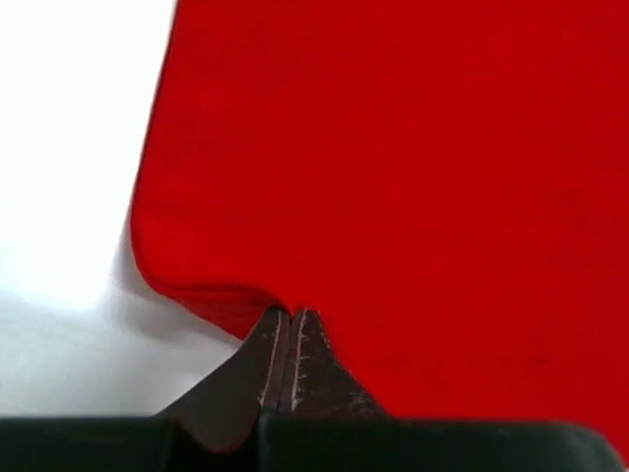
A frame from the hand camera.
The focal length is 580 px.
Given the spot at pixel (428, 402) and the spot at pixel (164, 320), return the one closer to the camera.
The spot at pixel (164, 320) is the nearer one.
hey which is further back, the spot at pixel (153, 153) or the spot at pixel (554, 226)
The spot at pixel (554, 226) is deeper.
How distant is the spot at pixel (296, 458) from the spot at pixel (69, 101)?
About 6.5 inches, straight-line.
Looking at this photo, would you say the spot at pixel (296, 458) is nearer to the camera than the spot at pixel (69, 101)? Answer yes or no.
Yes.
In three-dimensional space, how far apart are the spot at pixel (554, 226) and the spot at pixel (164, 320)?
approx 7.8 inches
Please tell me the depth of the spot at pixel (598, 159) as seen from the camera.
It's roughly 12.0 inches from the lens.
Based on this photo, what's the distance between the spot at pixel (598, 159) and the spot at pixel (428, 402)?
Best guess: 6.4 inches.
